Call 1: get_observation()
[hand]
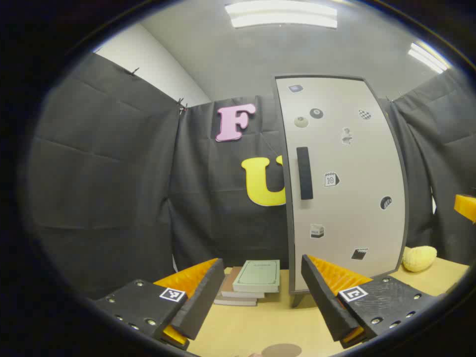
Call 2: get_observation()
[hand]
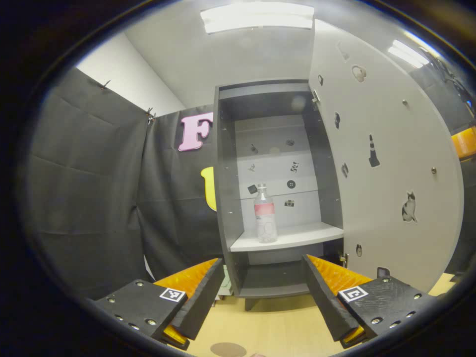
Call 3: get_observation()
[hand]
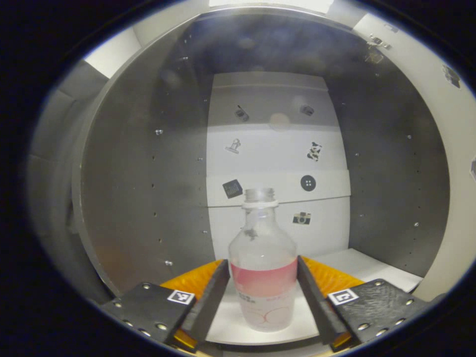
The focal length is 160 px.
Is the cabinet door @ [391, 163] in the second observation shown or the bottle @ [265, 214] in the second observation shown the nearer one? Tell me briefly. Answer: The cabinet door sits closer.
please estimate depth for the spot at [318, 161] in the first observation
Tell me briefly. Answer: 39.9 centimeters.
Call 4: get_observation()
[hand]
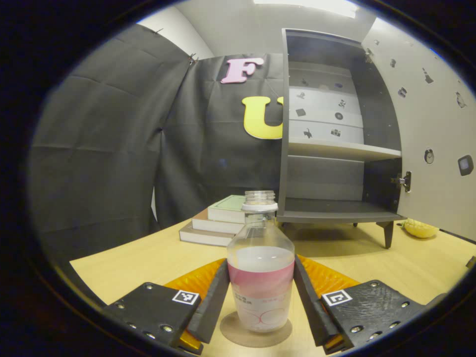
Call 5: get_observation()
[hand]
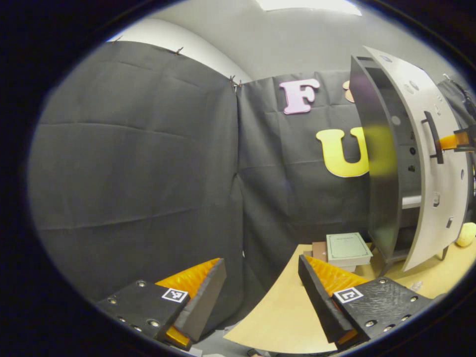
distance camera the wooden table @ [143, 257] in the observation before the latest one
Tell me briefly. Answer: 32.7 centimeters, roughly.
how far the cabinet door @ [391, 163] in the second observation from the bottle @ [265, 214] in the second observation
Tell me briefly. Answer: About 38.3 centimeters apart.
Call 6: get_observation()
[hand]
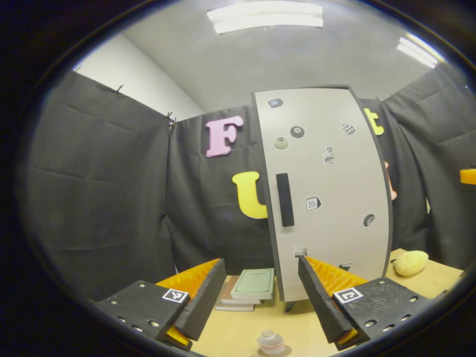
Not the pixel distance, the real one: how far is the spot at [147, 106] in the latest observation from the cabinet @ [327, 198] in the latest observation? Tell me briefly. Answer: I'd say 141.5 centimeters.
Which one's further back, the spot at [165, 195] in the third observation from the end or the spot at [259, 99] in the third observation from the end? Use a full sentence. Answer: My answer is the spot at [165, 195] in the third observation from the end.
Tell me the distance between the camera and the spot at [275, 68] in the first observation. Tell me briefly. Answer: 183.9 centimeters.
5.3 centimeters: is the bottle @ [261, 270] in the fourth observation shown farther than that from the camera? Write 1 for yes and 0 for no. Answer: 1
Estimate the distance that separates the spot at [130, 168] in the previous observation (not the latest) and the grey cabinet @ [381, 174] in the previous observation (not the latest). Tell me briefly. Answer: Close to 94.5 centimeters.
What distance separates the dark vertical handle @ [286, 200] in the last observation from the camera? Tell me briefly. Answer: 42.5 centimeters or so.
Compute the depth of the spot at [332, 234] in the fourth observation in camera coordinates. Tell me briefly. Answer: Estimated at 48.5 centimeters.
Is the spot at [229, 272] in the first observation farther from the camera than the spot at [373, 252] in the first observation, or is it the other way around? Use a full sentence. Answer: The spot at [229, 272] in the first observation is further away.
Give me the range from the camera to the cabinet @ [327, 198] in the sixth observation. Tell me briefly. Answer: About 38.5 centimeters from the camera.
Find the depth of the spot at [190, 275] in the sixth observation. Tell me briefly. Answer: Depth: 10.9 centimeters.
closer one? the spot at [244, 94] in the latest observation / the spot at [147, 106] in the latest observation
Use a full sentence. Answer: It looks like the spot at [147, 106] in the latest observation is nearer.
